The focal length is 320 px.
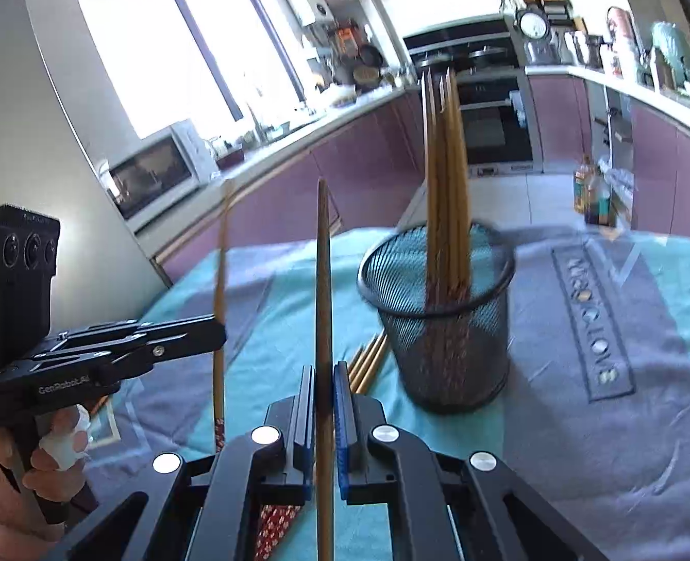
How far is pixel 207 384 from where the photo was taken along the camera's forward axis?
0.269 m

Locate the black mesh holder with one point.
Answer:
[442,346]

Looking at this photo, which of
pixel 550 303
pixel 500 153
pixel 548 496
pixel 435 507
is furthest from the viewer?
pixel 500 153

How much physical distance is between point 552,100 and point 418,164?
1.104m

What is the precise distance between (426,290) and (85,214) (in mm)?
567

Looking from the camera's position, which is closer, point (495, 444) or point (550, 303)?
point (495, 444)

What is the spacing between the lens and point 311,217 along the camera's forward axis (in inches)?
43.05

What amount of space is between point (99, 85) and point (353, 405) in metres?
1.445

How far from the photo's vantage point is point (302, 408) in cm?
8.2

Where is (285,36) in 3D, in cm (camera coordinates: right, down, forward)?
(-37.1, -172.0, 170.7)

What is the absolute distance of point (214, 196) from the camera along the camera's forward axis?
75.2 centimetres

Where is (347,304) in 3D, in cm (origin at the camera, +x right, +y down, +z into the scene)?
(0.2, 2.2, 29.6)

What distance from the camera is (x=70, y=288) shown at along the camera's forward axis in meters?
0.390

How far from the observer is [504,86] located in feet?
5.099

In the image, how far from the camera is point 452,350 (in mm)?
145

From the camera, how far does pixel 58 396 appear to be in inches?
2.79

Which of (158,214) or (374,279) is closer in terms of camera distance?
(374,279)

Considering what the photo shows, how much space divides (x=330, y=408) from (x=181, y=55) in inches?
72.38
